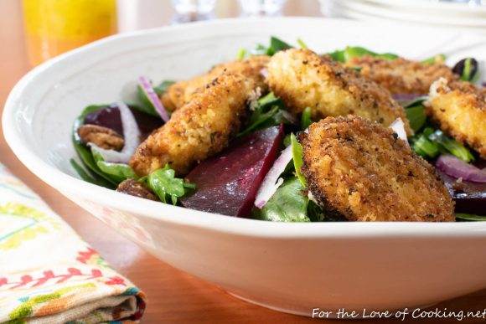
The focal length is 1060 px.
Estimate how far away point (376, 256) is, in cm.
35.1
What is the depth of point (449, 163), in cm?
45.8
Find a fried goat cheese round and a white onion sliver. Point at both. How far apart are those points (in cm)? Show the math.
Fried goat cheese round: at (369, 174), depth ≈ 39.1 cm
White onion sliver: at (273, 178), depth ≈ 41.8 cm
Gap in the image plane ≈ 3.5 cm
Depth gap = 41.8 - 39.1 = 2.7 cm
Straight-line distance = √(gap in the image plane² + depth gap²) = √(3.5² + 2.7²) = 4.4 cm
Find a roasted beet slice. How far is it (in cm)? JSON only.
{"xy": [235, 174], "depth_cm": 42.5}
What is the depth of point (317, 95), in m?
0.450
